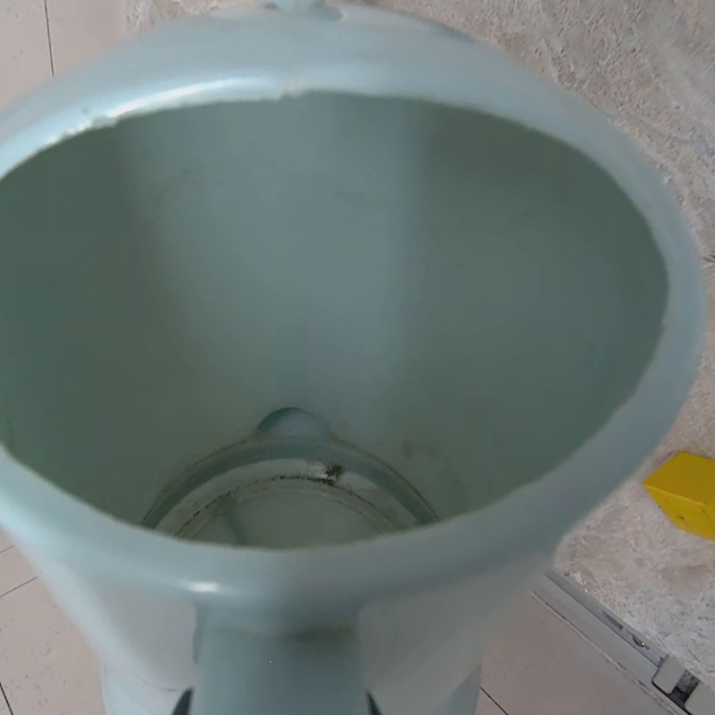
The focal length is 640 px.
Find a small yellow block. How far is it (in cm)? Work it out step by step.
Position in the image: (695, 487)
Edge pixels: (686, 531), (710, 458)
Apparent size = √((710 − 686)² + (531 − 458)²) = 77 px
Real size ≈ 3.5 cm
Distance = focal length × real size ÷ apparent size = 640 × 3.5 ÷ 77 = 29.1 cm
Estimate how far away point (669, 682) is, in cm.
38.2
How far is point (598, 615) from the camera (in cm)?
41.4
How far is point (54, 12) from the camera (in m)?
0.627
